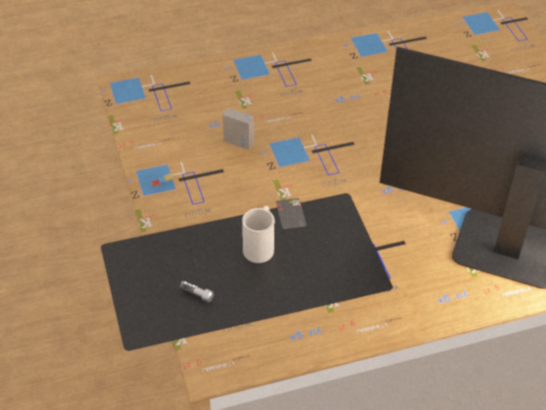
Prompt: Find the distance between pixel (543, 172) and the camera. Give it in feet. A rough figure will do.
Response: 6ft.

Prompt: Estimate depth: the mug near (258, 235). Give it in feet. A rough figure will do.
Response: 7ft.

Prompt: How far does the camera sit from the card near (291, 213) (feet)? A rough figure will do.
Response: 7ft.

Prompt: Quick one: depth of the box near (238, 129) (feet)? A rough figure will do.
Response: 8ft.

